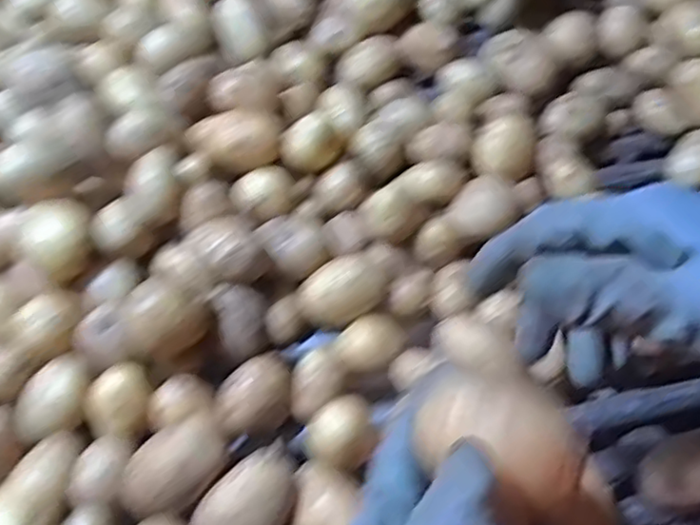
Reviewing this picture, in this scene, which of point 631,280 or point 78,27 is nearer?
point 631,280

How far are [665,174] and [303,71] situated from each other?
0.314 m

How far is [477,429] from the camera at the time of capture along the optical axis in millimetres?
258

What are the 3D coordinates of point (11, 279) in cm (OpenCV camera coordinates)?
(-23.2, 1.1, 44.0)

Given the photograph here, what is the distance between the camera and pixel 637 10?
0.561m

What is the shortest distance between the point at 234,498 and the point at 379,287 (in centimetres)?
16.0

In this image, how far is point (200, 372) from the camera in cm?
43.3

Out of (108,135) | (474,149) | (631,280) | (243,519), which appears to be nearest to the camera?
(631,280)

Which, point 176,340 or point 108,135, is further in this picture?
point 108,135

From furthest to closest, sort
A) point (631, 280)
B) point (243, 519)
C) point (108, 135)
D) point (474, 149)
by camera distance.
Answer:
point (474, 149), point (108, 135), point (243, 519), point (631, 280)

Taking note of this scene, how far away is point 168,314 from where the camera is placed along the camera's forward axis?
0.396m

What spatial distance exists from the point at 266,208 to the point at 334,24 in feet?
0.640

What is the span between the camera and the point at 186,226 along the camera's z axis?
0.459 m

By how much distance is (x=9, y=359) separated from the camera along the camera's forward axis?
15.98 inches

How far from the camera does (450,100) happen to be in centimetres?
54.9

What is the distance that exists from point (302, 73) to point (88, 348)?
29.8 centimetres

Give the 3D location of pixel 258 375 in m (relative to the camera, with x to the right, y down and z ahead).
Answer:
(-0.058, 0.072, 0.411)

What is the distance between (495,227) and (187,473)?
27.4 centimetres

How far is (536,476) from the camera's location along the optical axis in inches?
9.94

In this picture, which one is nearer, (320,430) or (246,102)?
(320,430)

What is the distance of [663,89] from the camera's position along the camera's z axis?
540 millimetres

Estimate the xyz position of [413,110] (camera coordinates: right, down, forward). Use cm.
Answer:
(5.2, -12.6, 53.5)

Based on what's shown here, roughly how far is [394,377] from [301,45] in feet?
1.020
